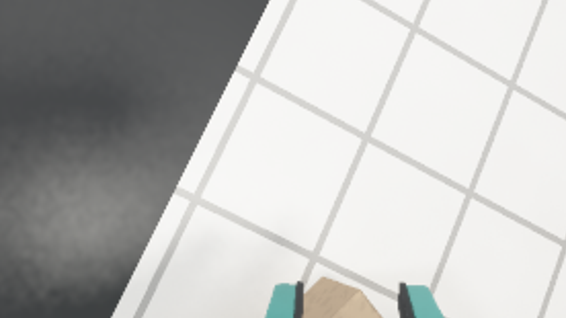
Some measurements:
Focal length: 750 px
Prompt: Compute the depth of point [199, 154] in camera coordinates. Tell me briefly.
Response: 19.8 cm.

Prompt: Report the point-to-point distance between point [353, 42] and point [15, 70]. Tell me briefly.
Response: Roughly 9.1 cm.

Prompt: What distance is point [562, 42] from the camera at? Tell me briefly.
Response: Approximately 23.1 cm.

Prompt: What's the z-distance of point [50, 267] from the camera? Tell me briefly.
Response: Somewhere near 18.7 cm.

